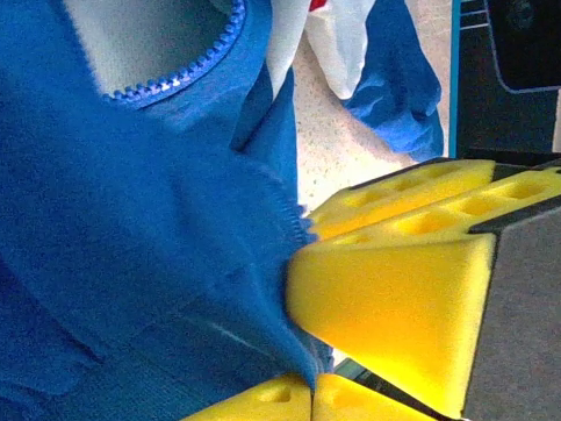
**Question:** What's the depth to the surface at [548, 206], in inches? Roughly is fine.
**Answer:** approximately 3 inches

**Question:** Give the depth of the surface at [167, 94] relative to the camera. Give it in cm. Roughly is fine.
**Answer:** approximately 15 centimeters

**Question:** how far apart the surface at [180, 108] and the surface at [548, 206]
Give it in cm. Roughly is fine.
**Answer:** approximately 12 centimeters

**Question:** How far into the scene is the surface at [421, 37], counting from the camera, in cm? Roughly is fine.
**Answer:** approximately 49 centimeters

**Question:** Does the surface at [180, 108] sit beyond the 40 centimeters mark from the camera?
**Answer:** nope

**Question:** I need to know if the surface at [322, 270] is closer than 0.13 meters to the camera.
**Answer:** yep

